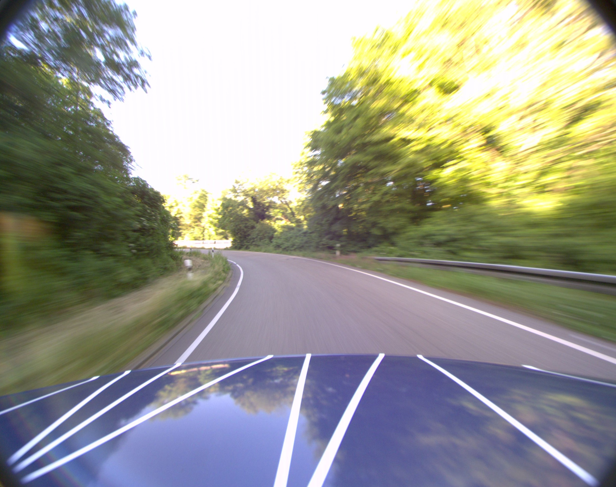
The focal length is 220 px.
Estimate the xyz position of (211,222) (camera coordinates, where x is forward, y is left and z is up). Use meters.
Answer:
(79.64, 36.01, 8.50)

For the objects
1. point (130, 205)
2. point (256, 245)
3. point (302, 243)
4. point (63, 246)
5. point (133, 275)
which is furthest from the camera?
point (256, 245)

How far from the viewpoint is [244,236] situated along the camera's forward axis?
35509 millimetres

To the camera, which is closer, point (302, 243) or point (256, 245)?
point (302, 243)

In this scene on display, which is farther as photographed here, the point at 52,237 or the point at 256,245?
the point at 256,245

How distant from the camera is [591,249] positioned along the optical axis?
550 centimetres

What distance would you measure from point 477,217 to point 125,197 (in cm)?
1726

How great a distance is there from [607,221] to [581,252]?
8.71ft

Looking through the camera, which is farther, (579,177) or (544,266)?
(579,177)

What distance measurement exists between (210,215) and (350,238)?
75.0m

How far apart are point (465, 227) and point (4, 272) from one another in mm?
13033

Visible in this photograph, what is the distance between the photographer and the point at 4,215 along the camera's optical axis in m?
5.01

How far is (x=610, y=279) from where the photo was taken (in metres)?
5.71

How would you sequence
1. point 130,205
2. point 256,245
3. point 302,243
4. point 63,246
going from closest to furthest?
point 63,246
point 130,205
point 302,243
point 256,245

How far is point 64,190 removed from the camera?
6.52m

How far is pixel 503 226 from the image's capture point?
6.65 metres

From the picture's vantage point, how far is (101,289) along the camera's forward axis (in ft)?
22.6

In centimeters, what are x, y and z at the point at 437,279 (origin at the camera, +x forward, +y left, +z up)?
(651, -386, -100)

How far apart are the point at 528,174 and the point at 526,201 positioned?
3.39ft

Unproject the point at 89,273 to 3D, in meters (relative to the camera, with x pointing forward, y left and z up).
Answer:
(6.57, 6.69, -0.85)

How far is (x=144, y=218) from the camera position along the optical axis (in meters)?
12.6

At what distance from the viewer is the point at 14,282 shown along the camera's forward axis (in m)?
5.40

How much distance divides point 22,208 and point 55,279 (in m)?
2.23
